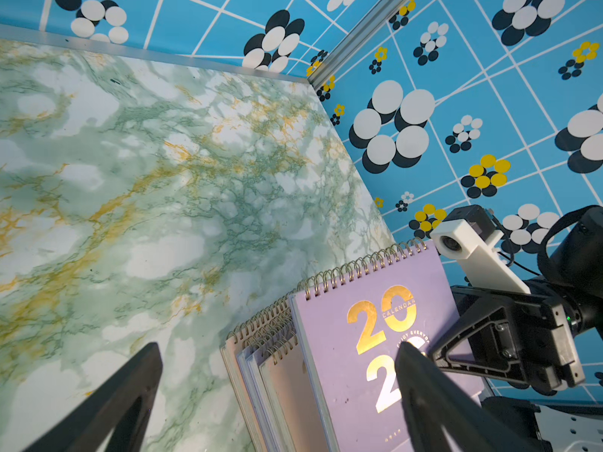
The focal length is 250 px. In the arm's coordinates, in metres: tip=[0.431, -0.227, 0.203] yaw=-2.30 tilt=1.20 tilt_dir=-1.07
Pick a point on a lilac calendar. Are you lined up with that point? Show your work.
Lilac calendar: at (395, 305)
Where the gripper would land if lowered straight down: (131, 379)
Gap right in the picture ≈ 0.164 m
Gap up in the picture ≈ 0.050 m
Picture right, in the arm's axes = (cos(yaw), sin(yaw)) = (cos(-2.30), sin(-2.30)) = (-0.666, -0.746)
Picture up, in the arm's axes = (-sin(yaw), cos(yaw)) = (0.746, -0.666)
Move = gap right × picture right + gap up × picture up = 0.164 × (-0.666, -0.746) + 0.050 × (0.746, -0.666) = (-0.072, -0.156) m
Goal = tip + move = (0.431, -0.227) + (-0.072, -0.156) = (0.359, -0.383) m
Length of the move = √((-0.072)² + (-0.156)²) = 0.172 m
Lined up (within 0.02 m)? 0.172 ≥ 0.02, so no
